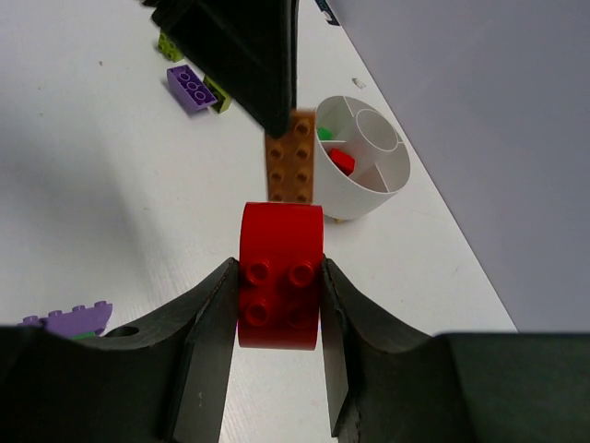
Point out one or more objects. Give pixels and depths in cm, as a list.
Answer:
- red brick (281, 239): 13.7 cm
- white dish (343, 196): 42.8 cm

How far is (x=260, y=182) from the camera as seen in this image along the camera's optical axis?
1.528ft

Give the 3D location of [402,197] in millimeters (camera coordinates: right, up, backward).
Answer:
(176, 49, -593)

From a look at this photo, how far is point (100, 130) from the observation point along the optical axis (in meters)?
0.39

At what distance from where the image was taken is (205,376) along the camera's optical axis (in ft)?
0.30

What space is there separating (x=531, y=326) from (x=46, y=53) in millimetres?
762

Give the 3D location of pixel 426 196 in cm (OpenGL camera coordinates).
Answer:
(22.7, 5.3, -62.6)

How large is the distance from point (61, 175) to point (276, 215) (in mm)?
310

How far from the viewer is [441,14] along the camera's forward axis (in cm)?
58.5

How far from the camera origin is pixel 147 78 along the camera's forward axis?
1.484 feet

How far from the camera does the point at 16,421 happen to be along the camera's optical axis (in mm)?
36

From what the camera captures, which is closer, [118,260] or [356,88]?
[118,260]

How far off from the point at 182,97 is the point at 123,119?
0.08 metres

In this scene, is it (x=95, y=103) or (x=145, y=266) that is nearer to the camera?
(x=145, y=266)

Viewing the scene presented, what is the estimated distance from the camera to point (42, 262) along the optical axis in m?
0.31

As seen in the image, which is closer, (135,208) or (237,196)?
(135,208)

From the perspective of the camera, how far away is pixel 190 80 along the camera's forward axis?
46.6cm

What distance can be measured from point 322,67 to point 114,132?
39.4 centimetres
